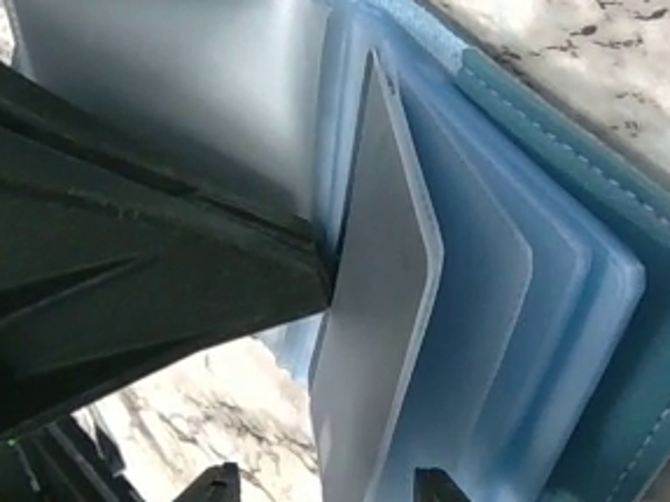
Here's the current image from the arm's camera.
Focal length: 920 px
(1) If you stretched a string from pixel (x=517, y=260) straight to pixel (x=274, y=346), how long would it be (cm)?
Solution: 10.8
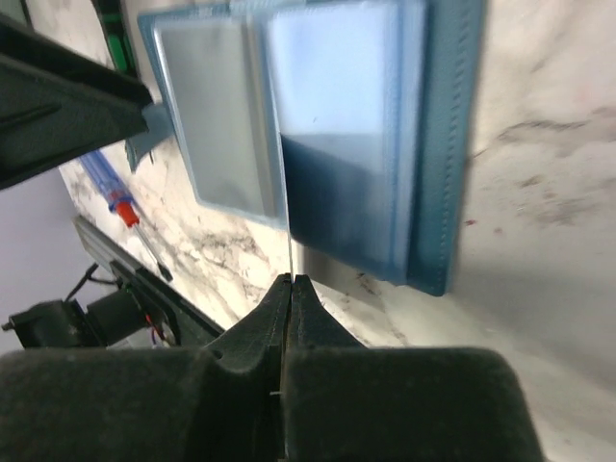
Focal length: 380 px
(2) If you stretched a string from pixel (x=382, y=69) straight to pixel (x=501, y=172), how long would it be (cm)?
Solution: 4.7
